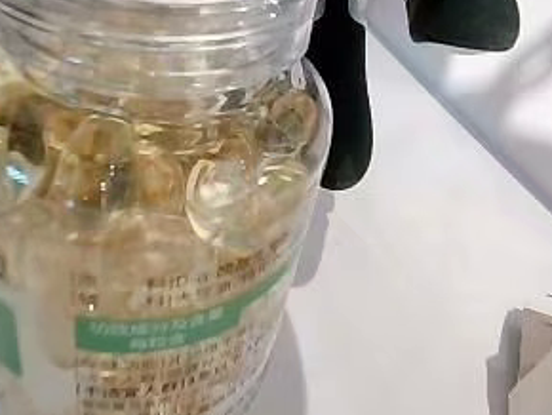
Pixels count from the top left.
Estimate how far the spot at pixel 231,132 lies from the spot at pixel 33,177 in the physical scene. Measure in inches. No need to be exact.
Roughly 1 in.
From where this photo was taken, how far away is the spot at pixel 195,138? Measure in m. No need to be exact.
Close to 0.07 m.
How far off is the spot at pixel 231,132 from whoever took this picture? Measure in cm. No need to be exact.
The depth is 7 cm.
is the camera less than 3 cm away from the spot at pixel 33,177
No.
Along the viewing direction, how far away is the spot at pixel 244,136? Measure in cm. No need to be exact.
7 cm from the camera.
